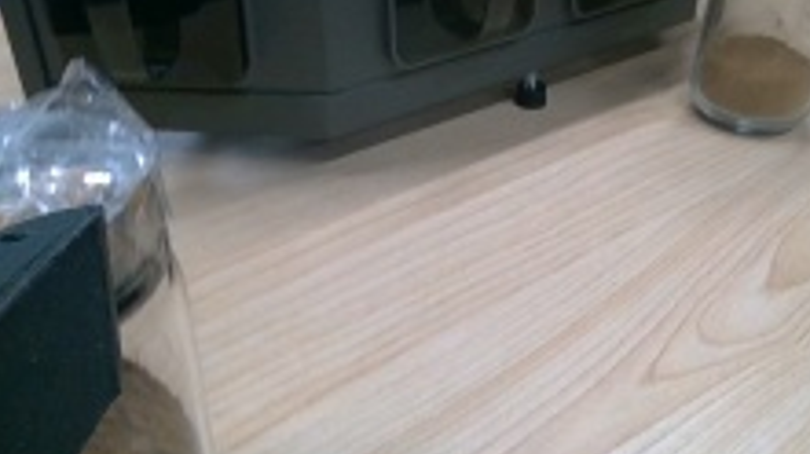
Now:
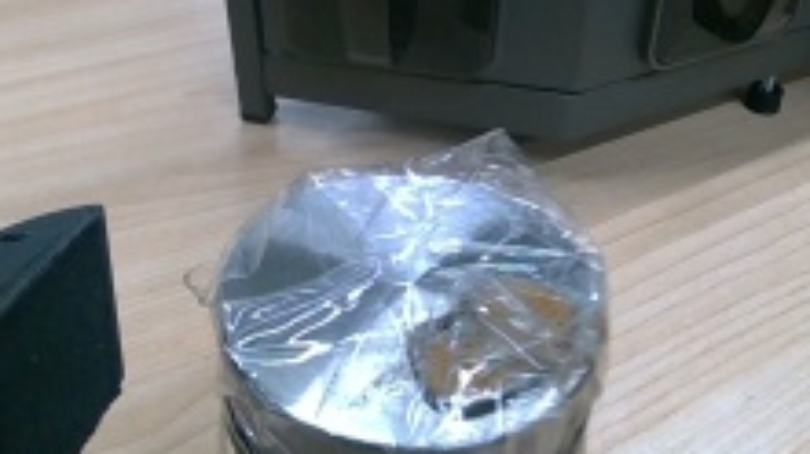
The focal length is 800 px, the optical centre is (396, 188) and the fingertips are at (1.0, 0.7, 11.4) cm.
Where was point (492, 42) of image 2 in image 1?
[244, 52]
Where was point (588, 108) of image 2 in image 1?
[346, 106]
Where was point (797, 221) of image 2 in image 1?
[543, 192]
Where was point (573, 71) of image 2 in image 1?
[322, 73]
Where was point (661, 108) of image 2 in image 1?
[421, 105]
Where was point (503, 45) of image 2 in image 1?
[256, 55]
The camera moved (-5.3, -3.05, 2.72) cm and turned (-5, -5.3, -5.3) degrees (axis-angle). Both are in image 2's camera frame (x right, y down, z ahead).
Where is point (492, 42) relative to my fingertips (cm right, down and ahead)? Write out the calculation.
Same point in image 1: (244, 52)
Lens distortion: small
Corrected for the turn = (244, 52) rotated by (5, 5.3, 5.3) degrees = (334, -29)
Disparity in x = 334 - 492 = -158 px
Pixels from centre = 334 - 396 = -62 px
Depth = (focal length * move right - pixels from centre * move ahead) / disparity = (800 * (-5.3) - (-62) * 2.72) / (-158) = (-4240 - (-168.64)) / (-158) = -4071.36 / (-158) = 25.8 cm
Right of the camera = (x - centre x) * depth / focal length = (492 - 396) * 25.8 / 800 = 3.1 cm
Down from the camera = (y - centre y) * depth / focal length = (42 - 188) * 25.8 / 800 = -4.7 cm
Offset = (right, down, depth) - fingertips = (3.1, -4.7, 25.8) - (1.0, 0.7, 11.4) = (2.1, -5.4, 14.4) cm
Between the fingers? no
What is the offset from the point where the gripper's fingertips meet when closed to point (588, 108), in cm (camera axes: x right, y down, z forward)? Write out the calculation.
Same point in image 1: (346, 106)
Lens distortion: small
Corrected for the turn = (346, 106) rotated by (5, 5.3, 5.3) degrees = (431, 34)
Disparity in x = 431 - 588 = -157 px
Pixels from centre = 431 - 396 = 35 px
Depth = (focal length * move right - pixels from centre * move ahead) / disparity = (800 * (-5.3) - 35 * 2.72) / (-157) = (-4240 - 95.2) / (-157) = -4335.2 / (-157) = 27.6 cm
Right of the camera = (x - centre x) * depth / focal length = (588 - 396) * 27.6 / 800 = 6.6 cm
Down from the camera = (y - centre y) * depth / focal length = (108 - 188) * 27.6 / 800 = -2.8 cm
Offset = (right, down, depth) - fingertips = (6.6, -2.8, 27.6) - (1.0, 0.7, 11.4) = (5.6, -3.5, 16.2) cm
Between the fingers? no
